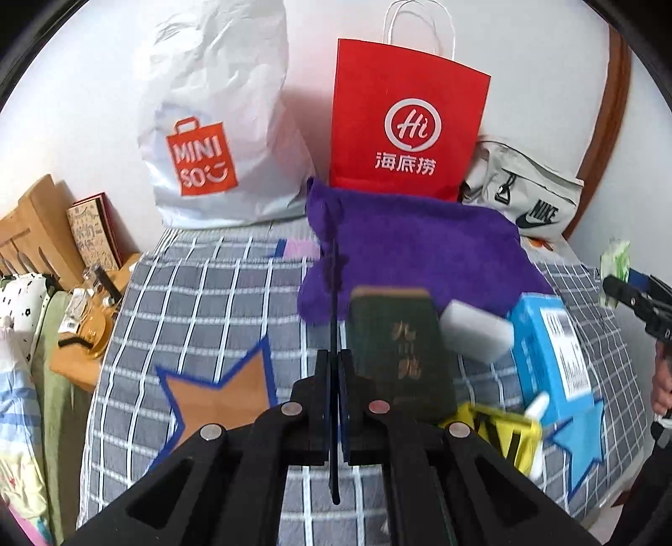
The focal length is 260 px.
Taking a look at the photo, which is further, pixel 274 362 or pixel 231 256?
pixel 231 256

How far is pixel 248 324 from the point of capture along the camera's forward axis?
26.5 centimetres

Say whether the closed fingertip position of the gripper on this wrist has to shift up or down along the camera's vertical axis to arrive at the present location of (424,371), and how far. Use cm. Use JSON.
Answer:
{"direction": "down", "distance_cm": 2.6}

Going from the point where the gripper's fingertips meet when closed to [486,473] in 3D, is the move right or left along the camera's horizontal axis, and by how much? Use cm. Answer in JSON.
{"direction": "right", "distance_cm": 4.0}

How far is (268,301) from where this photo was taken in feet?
0.930

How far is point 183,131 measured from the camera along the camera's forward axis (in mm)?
212

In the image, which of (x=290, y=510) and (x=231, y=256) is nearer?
(x=290, y=510)

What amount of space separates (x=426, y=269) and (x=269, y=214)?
0.227 meters

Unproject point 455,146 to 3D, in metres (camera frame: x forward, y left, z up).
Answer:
(0.318, -0.189, 0.224)

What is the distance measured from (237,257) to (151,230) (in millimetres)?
415

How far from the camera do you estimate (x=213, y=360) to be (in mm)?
234

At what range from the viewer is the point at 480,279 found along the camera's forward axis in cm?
32.8

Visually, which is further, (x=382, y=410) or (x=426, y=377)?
(x=426, y=377)

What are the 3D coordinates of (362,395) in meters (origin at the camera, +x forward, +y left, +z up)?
(0.082, -0.010, -0.035)

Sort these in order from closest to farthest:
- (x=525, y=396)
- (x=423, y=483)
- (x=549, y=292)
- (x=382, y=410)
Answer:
(x=423, y=483) < (x=382, y=410) < (x=525, y=396) < (x=549, y=292)

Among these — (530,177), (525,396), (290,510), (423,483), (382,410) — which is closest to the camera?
(423,483)

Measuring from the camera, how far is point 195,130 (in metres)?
0.212

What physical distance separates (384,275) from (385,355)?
0.148 meters

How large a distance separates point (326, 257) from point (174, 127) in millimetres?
239

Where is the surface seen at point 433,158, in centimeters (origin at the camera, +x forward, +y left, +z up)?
(33.8, -15.7, 20.6)

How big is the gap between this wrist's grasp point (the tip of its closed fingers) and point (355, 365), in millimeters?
63

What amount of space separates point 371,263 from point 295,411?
0.274 metres

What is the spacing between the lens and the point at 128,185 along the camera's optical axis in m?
0.421

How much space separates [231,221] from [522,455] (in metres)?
0.438

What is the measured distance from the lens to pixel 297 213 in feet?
1.210

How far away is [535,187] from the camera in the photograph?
34.5 cm

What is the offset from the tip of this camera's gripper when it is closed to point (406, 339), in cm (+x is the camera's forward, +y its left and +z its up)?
(6.6, -5.9, -0.3)
